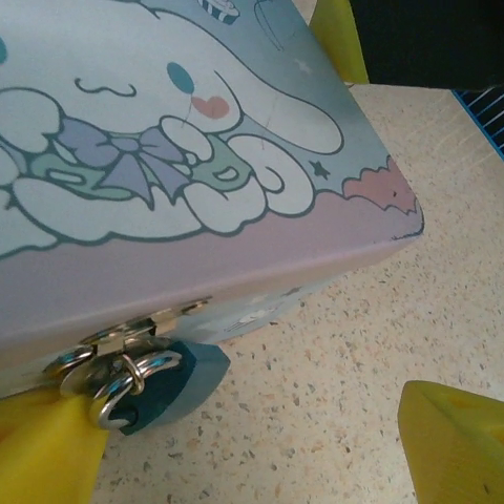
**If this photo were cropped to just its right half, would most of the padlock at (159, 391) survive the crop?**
no

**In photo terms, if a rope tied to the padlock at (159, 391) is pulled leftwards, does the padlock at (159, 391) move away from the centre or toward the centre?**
away from the centre

